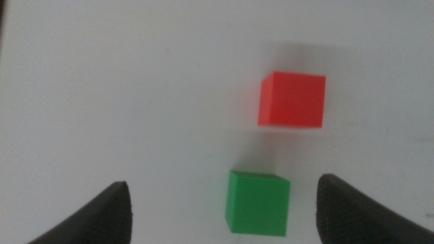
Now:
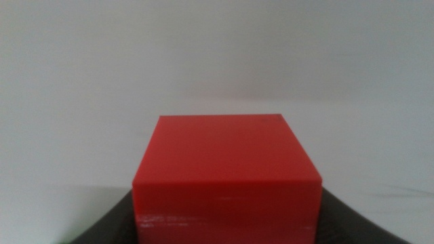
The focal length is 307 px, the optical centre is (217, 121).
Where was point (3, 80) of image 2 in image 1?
[216, 71]
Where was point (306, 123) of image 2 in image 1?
[368, 99]
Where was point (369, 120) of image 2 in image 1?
[398, 99]
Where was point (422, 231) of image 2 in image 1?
out of view
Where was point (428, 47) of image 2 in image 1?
[419, 65]
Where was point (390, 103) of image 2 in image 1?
[407, 91]
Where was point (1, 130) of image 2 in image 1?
[210, 97]
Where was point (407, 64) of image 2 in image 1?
[411, 72]
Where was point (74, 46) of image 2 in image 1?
[255, 56]
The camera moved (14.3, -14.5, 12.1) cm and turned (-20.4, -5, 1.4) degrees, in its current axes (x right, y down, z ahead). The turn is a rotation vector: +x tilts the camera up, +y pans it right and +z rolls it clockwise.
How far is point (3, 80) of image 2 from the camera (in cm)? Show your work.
Same point in image 1: (216, 71)
Lens distortion: small
With the camera's turn undone = (216, 71) rotated by (20.4, 5, -1.4) degrees = (242, -55)
Shift in x = 242 - 3 = 239 px
Pixels from centre = 242 - 217 = 25 px
Depth = (focal length · move right - pixels from centre · move ahead) / shift = (307 · 14.3 - 25 · 12.1) / 239 = (4390.1 - 302.5) / 239 = 4087.6 / 239 = 17.1 cm
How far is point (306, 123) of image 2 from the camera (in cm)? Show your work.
Same point in image 1: (368, 99)
Lens distortion: small
With the camera's turn undone = (368, 99) rotated by (20.4, 5, -1.4) degrees = (419, -28)
Shift in y = -28 - 123 = -151 px
Pixels from centre = -28 - 121 = -149 px
Depth = (focal length · move down - pixels from centre · move ahead) / shift = (307 · (-14.5) - (-149) · 12.1) / (-151) = (-4451.5 - (-1802.9)) / (-151) = -2648.6 / (-151) = 17.5 cm
